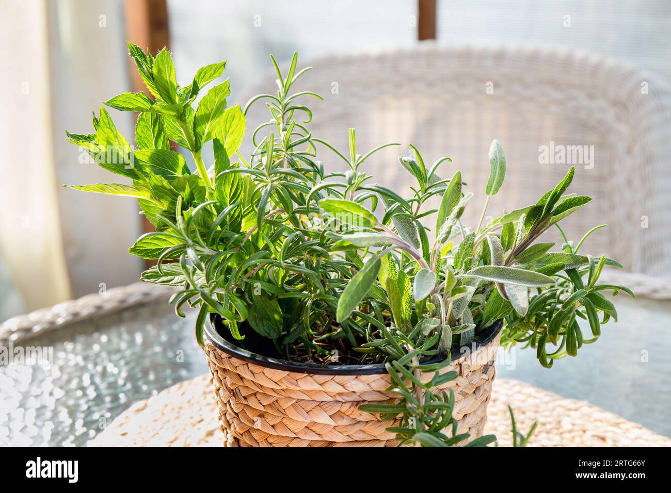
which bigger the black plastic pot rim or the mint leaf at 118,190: The black plastic pot rim.
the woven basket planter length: 0.18 meters.
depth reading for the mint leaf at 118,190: 0.57 meters.
